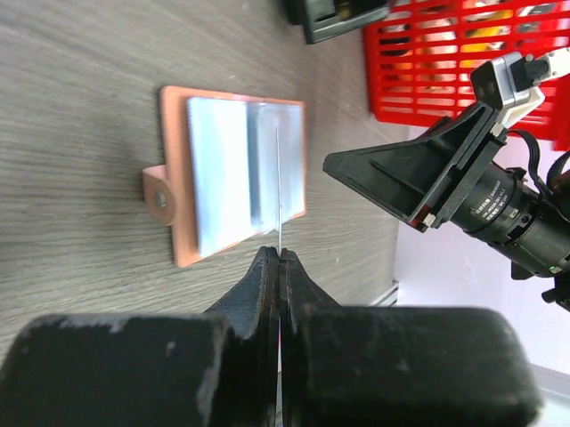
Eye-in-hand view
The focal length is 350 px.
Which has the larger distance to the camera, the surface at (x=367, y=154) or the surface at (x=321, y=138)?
the surface at (x=321, y=138)

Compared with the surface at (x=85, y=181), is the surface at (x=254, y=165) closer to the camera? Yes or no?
no

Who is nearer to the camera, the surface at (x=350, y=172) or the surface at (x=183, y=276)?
the surface at (x=183, y=276)

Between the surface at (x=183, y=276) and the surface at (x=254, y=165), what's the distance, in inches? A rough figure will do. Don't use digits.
four inches

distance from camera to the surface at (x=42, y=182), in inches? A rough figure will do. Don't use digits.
six inches

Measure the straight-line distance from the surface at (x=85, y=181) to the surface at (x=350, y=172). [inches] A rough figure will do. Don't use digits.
seven inches

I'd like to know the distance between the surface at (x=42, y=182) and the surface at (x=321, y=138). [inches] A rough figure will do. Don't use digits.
eleven inches

